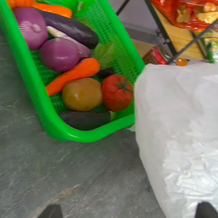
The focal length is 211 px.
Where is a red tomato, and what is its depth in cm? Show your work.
Location: (115, 97)
Opposite edges: (116, 74), (118, 111)
Size in pixels = √((118 - 116)² + (111 - 74)²) = 37 px
Actual size ≈ 7.4 cm
Distance from the camera = focal length × actual size / size in pixels = 211 × 7.4 / 37 = 42.2 cm
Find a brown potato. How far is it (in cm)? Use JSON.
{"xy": [81, 93], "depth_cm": 38.8}
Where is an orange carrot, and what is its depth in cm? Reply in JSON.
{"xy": [77, 70], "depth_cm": 42.1}
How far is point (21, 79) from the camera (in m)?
0.390
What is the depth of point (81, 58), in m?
0.460
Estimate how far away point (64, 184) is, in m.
0.347
